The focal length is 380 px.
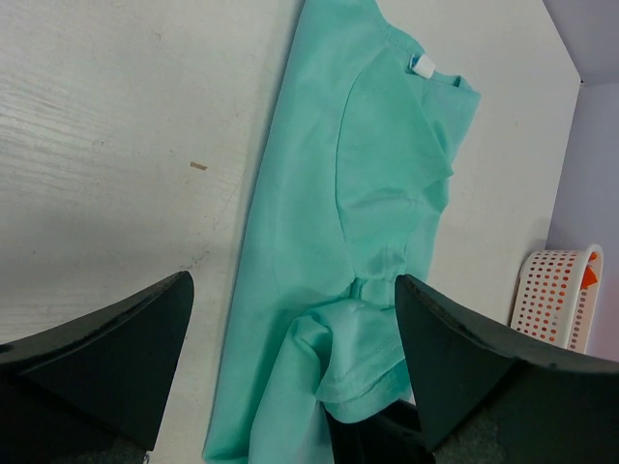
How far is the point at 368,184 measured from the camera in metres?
0.301

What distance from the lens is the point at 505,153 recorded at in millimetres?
512

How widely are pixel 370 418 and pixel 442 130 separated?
10.14 inches

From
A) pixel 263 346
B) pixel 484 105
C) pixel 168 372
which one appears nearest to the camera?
pixel 168 372

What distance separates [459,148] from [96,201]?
373 millimetres

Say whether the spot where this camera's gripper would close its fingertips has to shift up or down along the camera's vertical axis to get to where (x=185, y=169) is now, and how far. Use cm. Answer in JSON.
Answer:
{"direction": "up", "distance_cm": 5.5}

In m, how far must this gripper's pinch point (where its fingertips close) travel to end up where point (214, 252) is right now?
0.101

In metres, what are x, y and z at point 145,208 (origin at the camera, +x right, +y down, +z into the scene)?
(-0.086, -0.015, 0.202)

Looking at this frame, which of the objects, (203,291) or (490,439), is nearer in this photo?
(490,439)

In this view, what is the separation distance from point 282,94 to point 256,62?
0.97 inches

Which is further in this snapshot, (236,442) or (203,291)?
(236,442)

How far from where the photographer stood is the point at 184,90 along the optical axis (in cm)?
20.6

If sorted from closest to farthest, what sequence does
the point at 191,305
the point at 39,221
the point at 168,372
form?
the point at 168,372 < the point at 191,305 < the point at 39,221

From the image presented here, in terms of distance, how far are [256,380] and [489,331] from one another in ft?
0.667

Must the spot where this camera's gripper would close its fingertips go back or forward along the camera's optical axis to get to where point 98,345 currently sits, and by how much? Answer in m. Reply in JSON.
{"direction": "back", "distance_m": 0.067}

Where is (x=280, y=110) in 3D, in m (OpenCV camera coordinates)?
(-0.018, -0.081, 0.244)

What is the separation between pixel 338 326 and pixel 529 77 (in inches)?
19.18

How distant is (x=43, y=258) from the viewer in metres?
0.174

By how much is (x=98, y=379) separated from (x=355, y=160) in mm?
239

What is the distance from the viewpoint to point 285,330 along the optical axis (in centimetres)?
26.6

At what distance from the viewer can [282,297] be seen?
26.2 cm

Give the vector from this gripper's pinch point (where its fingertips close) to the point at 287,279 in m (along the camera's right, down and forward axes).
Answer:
(-0.009, 0.013, 0.113)

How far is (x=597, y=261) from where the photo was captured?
650 mm

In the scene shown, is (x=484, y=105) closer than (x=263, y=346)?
No

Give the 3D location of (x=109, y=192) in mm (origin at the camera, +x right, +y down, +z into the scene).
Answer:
(-99, -22, 189)

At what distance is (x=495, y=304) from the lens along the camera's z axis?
0.575m

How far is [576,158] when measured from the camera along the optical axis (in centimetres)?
73.4
